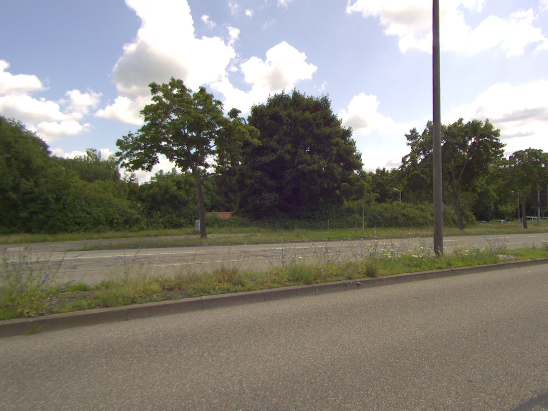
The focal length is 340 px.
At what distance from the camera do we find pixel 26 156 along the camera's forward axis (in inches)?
878

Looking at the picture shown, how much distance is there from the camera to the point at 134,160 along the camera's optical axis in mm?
19213

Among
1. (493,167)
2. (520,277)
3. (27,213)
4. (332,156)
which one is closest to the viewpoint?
(520,277)

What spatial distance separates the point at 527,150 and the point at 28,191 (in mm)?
43762

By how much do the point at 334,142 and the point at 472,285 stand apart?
24.8 metres

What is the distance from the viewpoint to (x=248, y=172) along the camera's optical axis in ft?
94.9

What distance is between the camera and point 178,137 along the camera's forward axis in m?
19.0

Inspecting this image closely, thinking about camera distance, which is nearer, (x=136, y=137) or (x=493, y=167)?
(x=136, y=137)

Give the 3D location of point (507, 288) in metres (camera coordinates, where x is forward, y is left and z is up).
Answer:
(6.31, -4.45, -1.53)

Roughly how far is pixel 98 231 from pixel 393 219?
27038 mm

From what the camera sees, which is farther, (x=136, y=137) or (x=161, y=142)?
(x=161, y=142)

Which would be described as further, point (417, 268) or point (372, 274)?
point (417, 268)

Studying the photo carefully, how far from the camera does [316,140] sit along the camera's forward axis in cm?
2956

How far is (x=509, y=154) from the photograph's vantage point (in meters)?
36.9

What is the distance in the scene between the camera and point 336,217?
31.3 m

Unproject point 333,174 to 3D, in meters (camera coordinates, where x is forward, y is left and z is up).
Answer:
(29.04, -5.17, 2.61)

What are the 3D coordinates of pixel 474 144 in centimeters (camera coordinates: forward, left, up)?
(2912, -1758, 511)

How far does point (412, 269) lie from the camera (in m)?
7.32

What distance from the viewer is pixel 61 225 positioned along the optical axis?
869 inches

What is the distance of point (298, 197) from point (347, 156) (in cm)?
569

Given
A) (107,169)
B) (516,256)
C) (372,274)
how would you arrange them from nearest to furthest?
(372,274)
(516,256)
(107,169)

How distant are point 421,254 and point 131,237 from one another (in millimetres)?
18162

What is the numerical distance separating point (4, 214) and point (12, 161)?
10.8 feet
